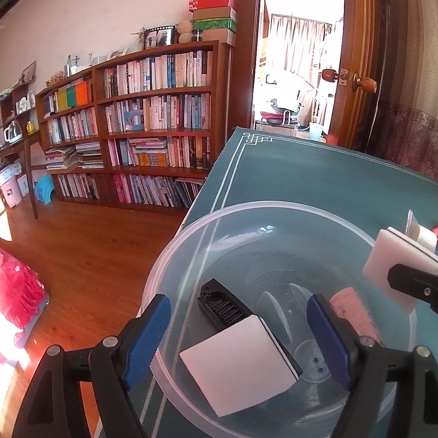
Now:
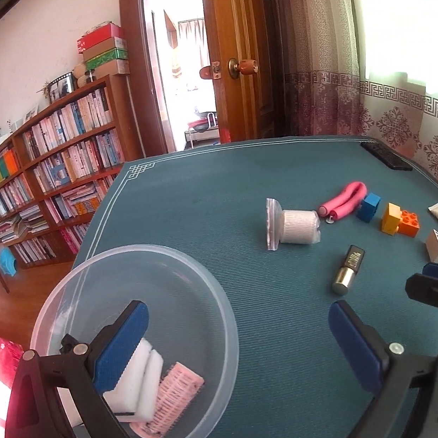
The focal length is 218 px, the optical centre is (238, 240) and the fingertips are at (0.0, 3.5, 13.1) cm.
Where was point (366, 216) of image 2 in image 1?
out of view
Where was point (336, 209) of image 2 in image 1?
out of view
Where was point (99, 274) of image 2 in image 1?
[241, 222]
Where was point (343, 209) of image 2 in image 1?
out of view
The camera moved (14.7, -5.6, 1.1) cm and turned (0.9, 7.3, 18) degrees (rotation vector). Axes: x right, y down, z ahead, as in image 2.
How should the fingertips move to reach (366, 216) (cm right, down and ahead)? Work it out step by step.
In image 1: out of view, so can't triangulate
Depth by eye ≈ 26.8 cm
Right of the camera ≈ 18.1 cm
Down from the camera ≈ -3.3 cm
From the fingertips = (right, down, depth) - fingertips = (18.1, -3.3, 26.8) - (0.0, 3.5, 13.1) = (18.1, -6.8, 13.7) cm
Between the fingers? no
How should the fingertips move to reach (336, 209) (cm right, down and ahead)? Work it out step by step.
In image 1: out of view, so can't triangulate
Depth by eye ≈ 27.0 cm
Right of the camera ≈ 13.1 cm
Down from the camera ≈ -4.1 cm
From the fingertips = (right, down, depth) - fingertips = (13.1, -4.1, 27.0) - (0.0, 3.5, 13.1) = (13.1, -7.6, 13.9) cm
Between the fingers? no
